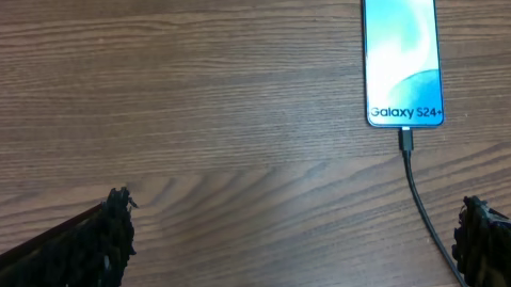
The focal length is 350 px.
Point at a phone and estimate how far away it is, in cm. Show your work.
Pixel: (403, 90)
Edges: (365, 52), (437, 49)
Apparent size = √((437 − 365)² + (52 − 49)²) = 72 px
Real size ≈ 7.4 cm
Distance from the camera = focal length × real size ÷ apparent size = 350 × 7.4 ÷ 72 = 36.0 cm
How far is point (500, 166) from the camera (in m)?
0.34
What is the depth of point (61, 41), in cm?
33.7
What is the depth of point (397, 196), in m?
0.33
